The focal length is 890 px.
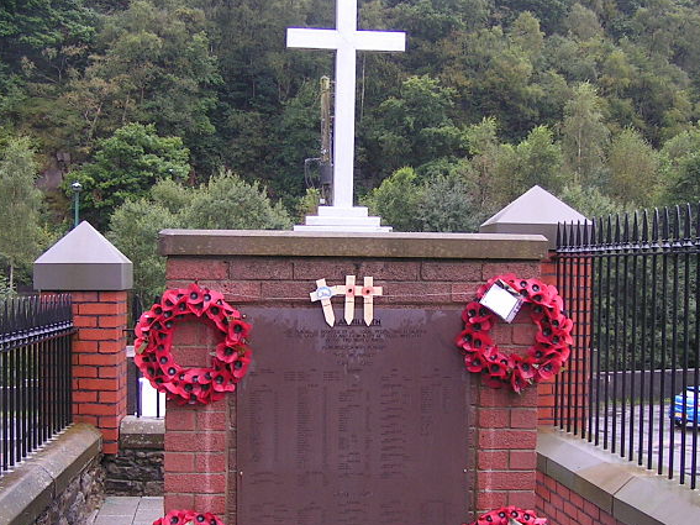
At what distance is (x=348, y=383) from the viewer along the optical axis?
432cm

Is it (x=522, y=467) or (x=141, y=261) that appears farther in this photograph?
(x=141, y=261)

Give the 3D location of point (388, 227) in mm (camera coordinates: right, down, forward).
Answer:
(222, -200, 5151)

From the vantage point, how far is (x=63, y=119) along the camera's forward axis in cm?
5355

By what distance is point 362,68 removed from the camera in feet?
210

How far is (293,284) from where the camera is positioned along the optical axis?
4.32m

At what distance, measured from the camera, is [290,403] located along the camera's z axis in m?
4.29

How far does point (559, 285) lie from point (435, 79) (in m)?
55.3

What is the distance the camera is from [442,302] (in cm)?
439

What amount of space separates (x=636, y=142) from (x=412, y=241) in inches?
1812

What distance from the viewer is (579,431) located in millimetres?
6340

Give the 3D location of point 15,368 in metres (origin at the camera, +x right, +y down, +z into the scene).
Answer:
(-1.90, 0.60, 5.05)

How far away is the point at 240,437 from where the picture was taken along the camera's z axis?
168 inches

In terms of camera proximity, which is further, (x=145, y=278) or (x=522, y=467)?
(x=145, y=278)

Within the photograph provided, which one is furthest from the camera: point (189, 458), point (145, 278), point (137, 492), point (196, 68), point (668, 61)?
point (668, 61)

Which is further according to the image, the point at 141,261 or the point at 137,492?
the point at 141,261

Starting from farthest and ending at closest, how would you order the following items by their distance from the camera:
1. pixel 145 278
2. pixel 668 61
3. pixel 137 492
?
pixel 668 61
pixel 145 278
pixel 137 492

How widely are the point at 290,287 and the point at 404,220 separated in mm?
37583

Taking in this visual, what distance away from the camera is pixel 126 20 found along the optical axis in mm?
59253

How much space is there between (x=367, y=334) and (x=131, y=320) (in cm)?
393

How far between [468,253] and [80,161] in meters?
51.5

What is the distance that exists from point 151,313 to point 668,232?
284cm

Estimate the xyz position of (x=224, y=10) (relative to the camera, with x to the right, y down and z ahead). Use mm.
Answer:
(-9014, -18028, 64332)
